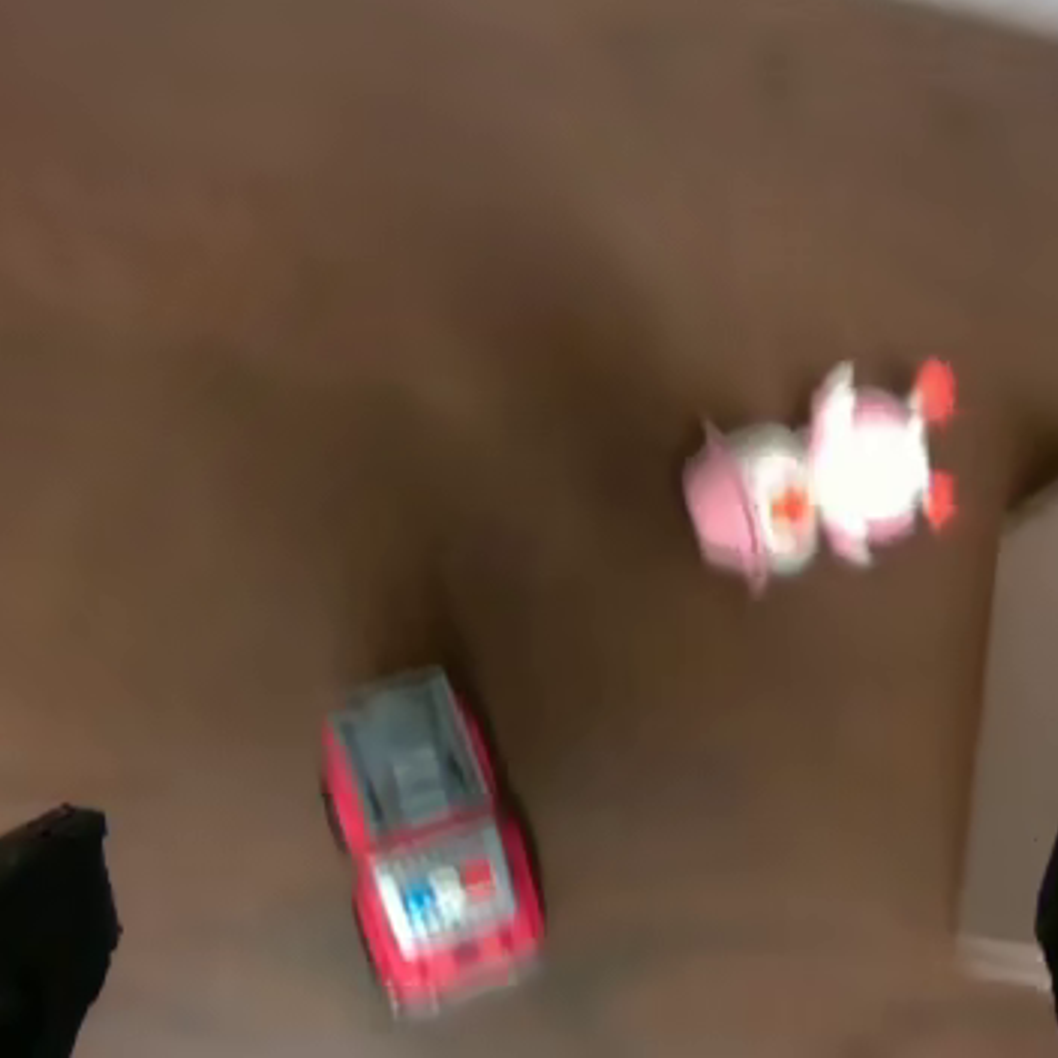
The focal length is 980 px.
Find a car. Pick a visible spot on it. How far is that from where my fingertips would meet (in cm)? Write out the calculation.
Where the fingertips would meet: pixel (553, 864), depth ≈ 9.5 cm
Car: pixel (425, 822), depth ≈ 29.9 cm
Ahead = object depth − fingertip depth = 29.9 − 9.5 = 20.4 cm
Right of the fingertips ≈ -4.1 cm
Down from the fingertips ≈ 5.9 cm
Distance = √(ahead² + right² + down²) = √(20.4² + (-4.1)² + 5.9²) = 21.6 cm
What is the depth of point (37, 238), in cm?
43.7
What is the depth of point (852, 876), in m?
0.380
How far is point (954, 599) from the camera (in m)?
0.427
